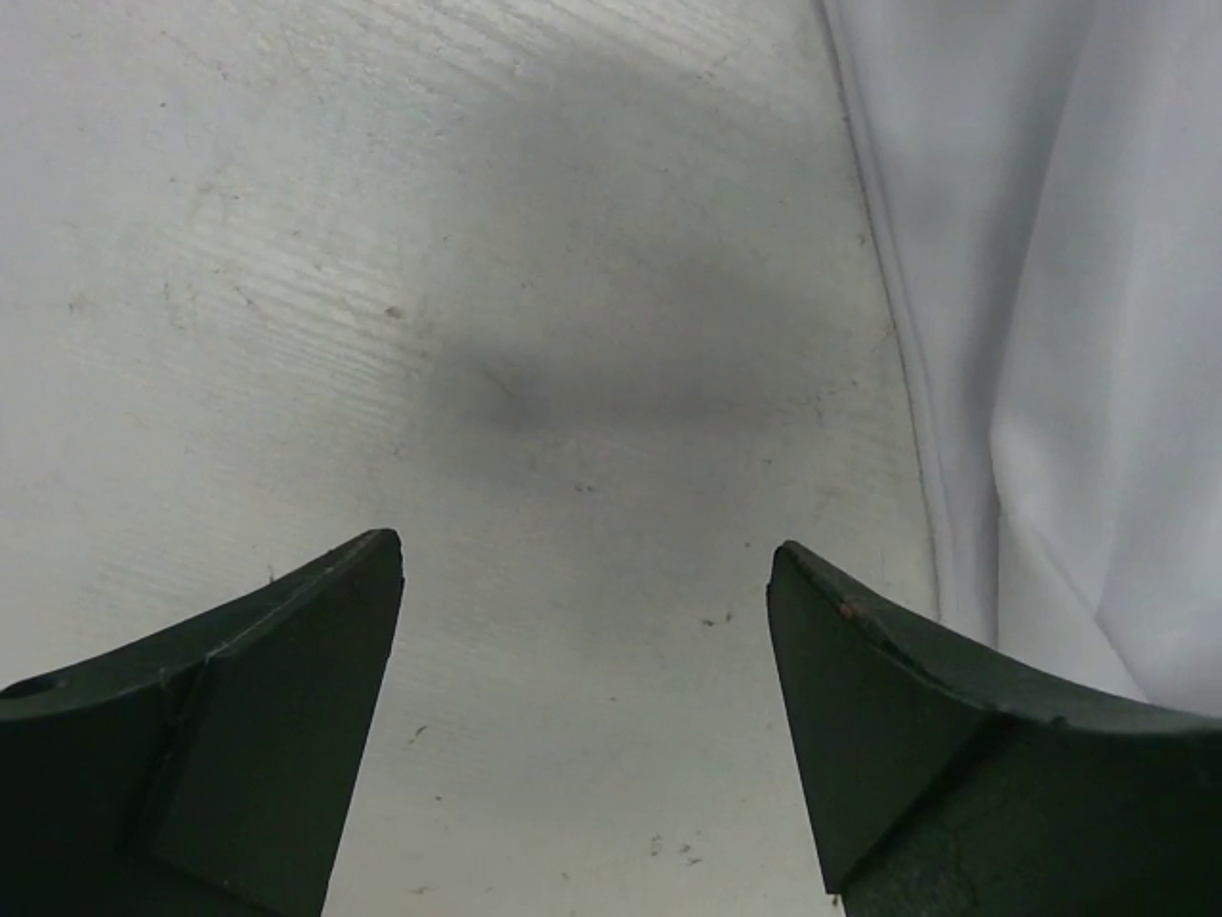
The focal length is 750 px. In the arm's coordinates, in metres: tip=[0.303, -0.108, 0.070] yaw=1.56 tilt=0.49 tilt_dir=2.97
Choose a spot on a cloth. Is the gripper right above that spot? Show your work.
Cloth: pixel (1037, 138)
Going straight down, the gripper lands at: (573, 453)
Error right in the image ≈ 0.106 m
Error up in the image ≈ 0.078 m
Image right, in the arm's axes = (cos(yaw), sin(yaw)) = (cos(1.56), sin(1.56)) = (0.011, 1.000)
Image up, in the arm's axes = (-sin(yaw), cos(yaw)) = (-1.000, 0.011)
Move = error right * image right + error up * image up = 0.106 * (0.011, 1.000) + 0.078 * (-1.000, 0.011) = (-0.077, 0.107) m
New position = tip + move = (0.303, -0.108) + (-0.077, 0.107) = (0.226, -0.001) m
Length of the move = sqrt((-0.077)^2 + 0.107^2) = 0.132 m
Lined up (within 0.02 m)? 0.132 >= 0.02, so no
